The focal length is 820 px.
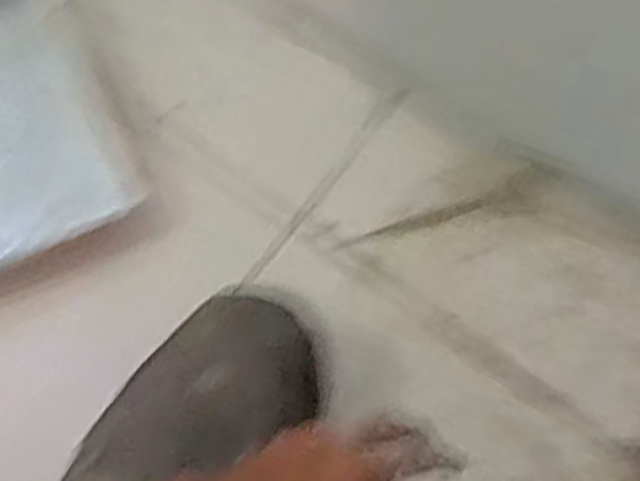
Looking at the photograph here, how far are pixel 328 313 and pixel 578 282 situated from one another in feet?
0.868

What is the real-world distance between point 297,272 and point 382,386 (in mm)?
141

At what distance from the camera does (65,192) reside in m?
0.848

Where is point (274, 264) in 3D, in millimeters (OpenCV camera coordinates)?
(-51, 23, 877)

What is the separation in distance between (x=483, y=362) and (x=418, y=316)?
2.97 inches

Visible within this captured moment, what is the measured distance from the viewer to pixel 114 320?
0.845 meters

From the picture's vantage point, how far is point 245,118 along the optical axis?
37.36 inches

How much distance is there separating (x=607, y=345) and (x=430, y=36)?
1.255 ft

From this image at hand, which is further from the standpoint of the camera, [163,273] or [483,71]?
[483,71]

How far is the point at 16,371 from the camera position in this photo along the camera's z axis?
0.813 m

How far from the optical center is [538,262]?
0.922 meters

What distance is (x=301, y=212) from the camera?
2.985 ft

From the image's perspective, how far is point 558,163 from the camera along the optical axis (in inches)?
38.38

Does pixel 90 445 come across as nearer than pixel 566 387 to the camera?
Yes

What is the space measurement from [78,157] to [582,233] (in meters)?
0.548

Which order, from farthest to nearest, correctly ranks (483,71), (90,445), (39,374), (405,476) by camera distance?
(483,71)
(39,374)
(90,445)
(405,476)

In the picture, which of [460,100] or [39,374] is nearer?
[39,374]

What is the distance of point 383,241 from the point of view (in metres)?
0.910

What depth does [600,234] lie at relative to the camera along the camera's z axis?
93.6 centimetres

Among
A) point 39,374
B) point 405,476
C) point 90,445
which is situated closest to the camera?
point 405,476

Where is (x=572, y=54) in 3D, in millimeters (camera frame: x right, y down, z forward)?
(271, -208, 937)

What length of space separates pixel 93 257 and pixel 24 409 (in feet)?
0.547

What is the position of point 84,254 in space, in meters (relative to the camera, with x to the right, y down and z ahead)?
(-0.250, 0.015, 0.843)
